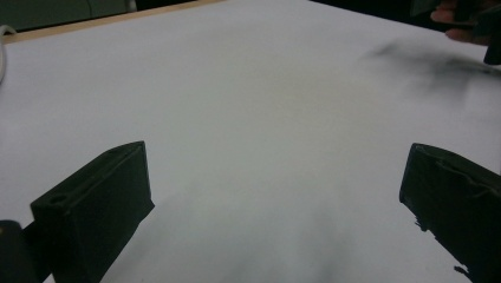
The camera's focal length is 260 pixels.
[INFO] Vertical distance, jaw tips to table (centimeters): 6
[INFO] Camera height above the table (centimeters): 14
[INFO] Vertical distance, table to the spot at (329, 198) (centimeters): 0
